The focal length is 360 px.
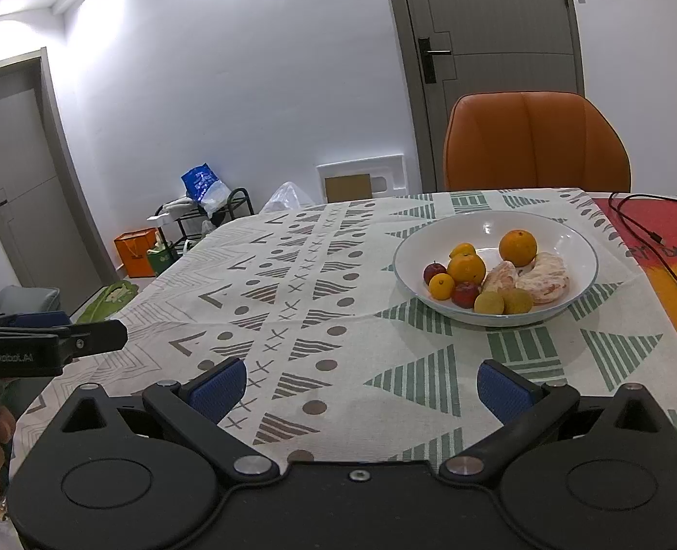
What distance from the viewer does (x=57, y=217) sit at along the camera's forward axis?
6.936 feet

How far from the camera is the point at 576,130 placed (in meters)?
0.681

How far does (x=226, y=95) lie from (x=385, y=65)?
90.0cm

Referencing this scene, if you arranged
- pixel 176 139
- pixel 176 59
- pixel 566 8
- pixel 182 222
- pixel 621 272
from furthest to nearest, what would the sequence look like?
pixel 182 222 → pixel 176 139 → pixel 176 59 → pixel 566 8 → pixel 621 272

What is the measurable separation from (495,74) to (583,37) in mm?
513

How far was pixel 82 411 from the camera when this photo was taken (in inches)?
2.74

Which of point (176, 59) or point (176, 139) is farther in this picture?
point (176, 139)

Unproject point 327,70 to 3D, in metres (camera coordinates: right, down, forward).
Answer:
(-0.069, -1.029, 1.613)

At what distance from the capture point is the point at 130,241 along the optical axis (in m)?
2.339

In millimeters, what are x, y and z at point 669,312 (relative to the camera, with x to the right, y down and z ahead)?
(324, 38, 242)

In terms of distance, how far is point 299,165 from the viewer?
1.925 meters

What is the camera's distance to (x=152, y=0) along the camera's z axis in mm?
1527

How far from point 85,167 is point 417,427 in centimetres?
298.3

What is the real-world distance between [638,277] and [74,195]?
3061mm

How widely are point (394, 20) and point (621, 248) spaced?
160.9cm

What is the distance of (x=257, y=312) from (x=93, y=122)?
2.685 metres

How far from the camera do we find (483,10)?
4.117ft

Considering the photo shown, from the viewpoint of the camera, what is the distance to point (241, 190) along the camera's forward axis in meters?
2.030

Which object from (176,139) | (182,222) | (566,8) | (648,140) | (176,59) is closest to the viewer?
(648,140)

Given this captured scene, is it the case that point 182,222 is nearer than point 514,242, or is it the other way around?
point 514,242

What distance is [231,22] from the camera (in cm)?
155.6

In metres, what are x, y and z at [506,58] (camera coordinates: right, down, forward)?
(0.777, -1.031, 1.352)

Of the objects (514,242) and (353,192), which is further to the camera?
(353,192)
